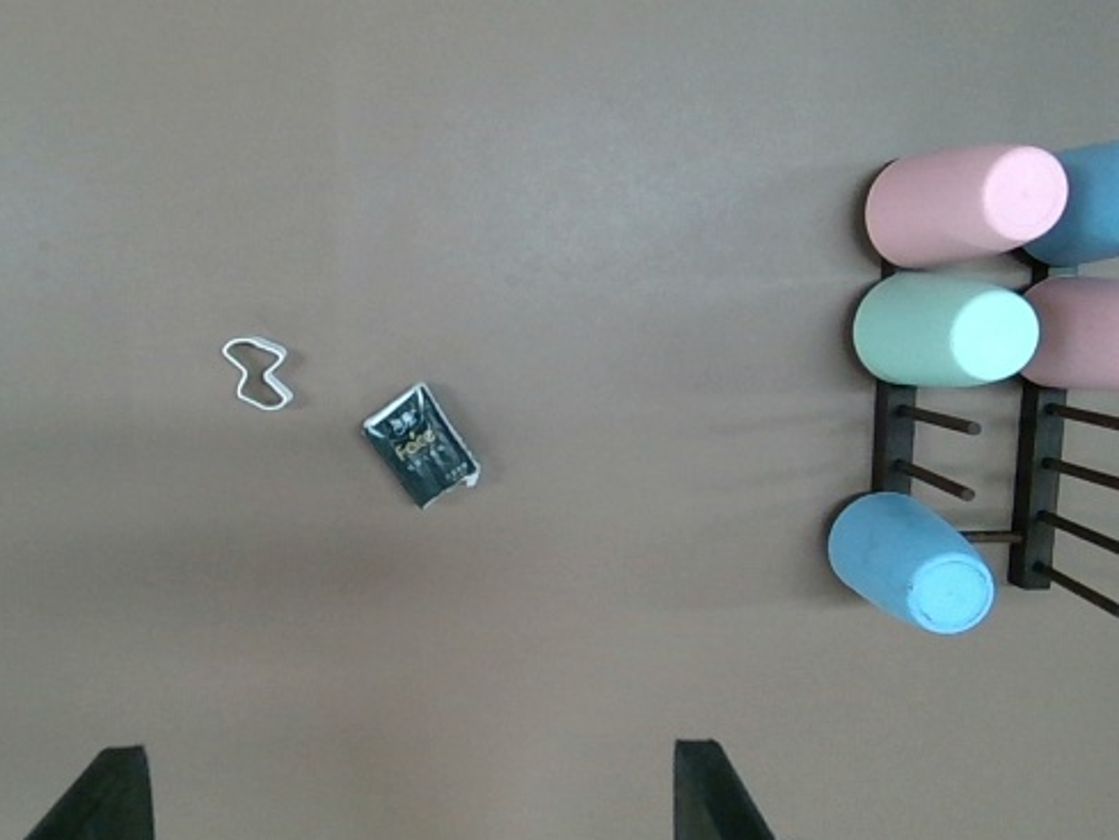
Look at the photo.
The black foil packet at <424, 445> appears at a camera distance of 25 inches.
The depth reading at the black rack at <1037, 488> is 25 inches.
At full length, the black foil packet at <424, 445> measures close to 3 inches.
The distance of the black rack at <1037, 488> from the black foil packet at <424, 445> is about 18 inches.
